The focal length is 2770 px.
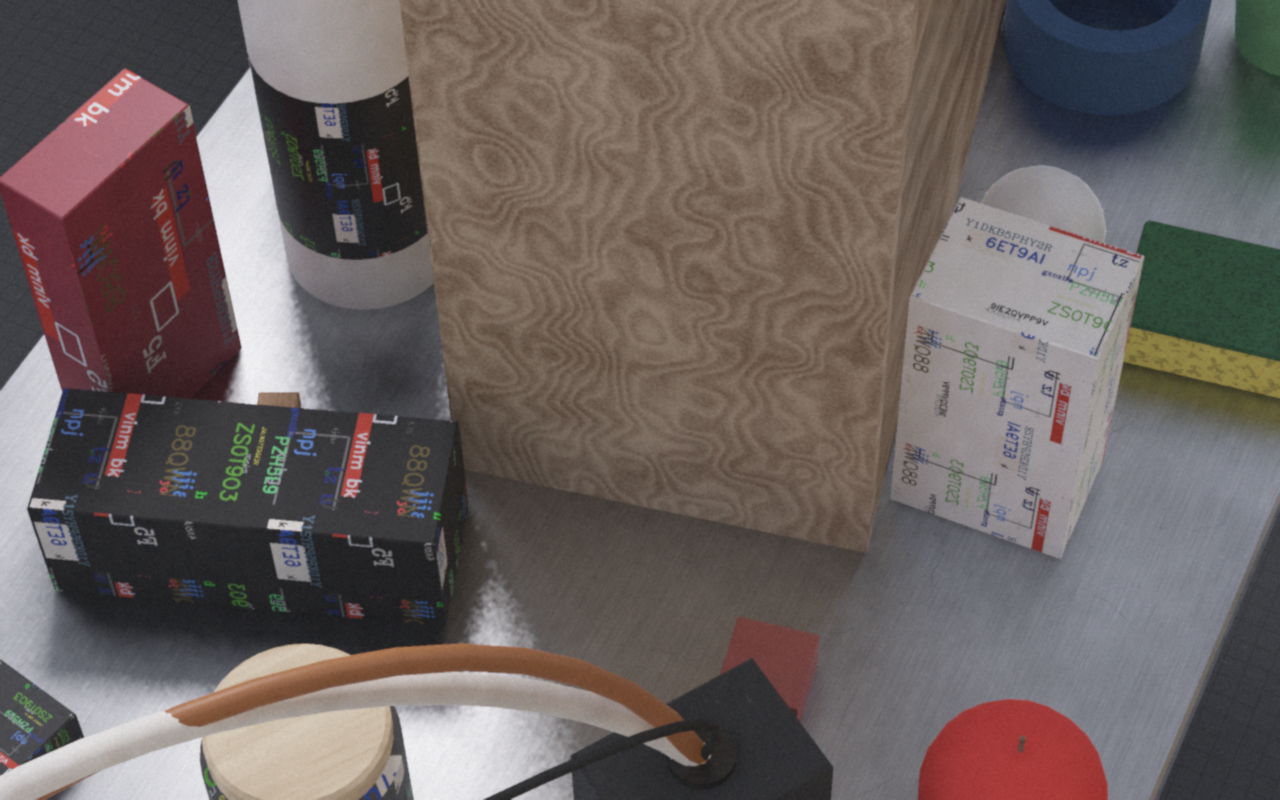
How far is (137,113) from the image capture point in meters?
1.261

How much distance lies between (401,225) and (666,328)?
20.7 cm

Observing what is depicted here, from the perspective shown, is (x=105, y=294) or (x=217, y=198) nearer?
(x=105, y=294)

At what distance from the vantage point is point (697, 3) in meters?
1.062

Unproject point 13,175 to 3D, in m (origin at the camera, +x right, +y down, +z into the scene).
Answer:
(-0.280, -0.100, 1.240)

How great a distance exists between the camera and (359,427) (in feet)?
4.239

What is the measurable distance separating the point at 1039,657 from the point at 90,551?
445 mm

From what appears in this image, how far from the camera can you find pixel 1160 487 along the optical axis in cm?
134.9

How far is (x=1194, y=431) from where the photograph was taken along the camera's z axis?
1.368 meters

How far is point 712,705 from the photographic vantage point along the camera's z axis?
1176 millimetres

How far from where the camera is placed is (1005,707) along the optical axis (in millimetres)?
1197

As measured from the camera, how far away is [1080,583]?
1316 mm

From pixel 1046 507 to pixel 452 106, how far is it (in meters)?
0.352

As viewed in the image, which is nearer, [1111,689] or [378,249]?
[1111,689]

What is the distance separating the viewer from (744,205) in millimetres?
1149

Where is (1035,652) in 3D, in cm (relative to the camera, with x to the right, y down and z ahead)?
(18.5, 11.8, 129.4)

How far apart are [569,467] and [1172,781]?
0.768 meters

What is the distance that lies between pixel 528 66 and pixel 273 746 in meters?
0.296

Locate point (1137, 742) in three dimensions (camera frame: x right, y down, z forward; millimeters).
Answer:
(227, 156, 1265)

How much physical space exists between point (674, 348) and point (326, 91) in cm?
20.9
